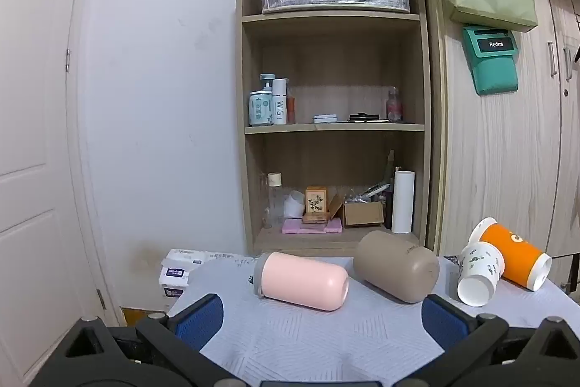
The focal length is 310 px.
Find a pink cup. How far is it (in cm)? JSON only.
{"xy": [286, 278], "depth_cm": 38.5}
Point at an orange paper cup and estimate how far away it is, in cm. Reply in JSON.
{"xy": [526, 265], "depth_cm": 39.0}
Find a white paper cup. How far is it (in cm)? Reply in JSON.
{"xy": [482, 263], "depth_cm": 37.8}
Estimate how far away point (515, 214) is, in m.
0.738
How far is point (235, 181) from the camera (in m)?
1.151
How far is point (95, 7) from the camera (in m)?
0.874
